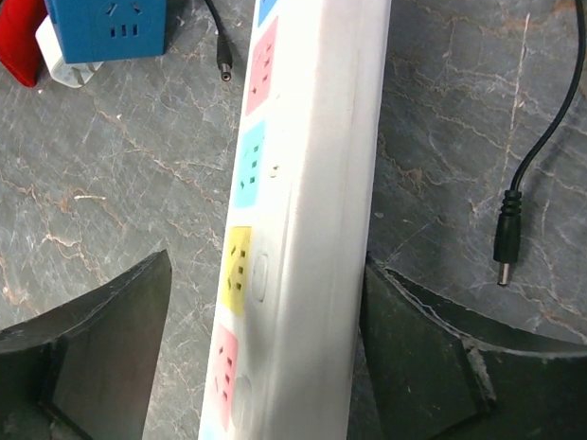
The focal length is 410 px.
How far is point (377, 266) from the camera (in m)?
0.12
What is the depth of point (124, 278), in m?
0.11
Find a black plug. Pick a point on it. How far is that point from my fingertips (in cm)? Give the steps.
Where the fingertips would meet: pixel (260, 260), depth ≈ 15.0 cm
Black plug: pixel (507, 227), depth ≈ 14.6 cm
Forward = object depth - fingertip depth = 14.6 - 15.0 = -0.4 cm
Right of the fingertips ≈ 8.9 cm
Down from the fingertips ≈ -1.2 cm
Straight-line distance = √(forward² + right² + down²) = √((-0.4)² + 8.9² + (-1.2)²) = 9.0 cm
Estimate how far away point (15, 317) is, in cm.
30.8
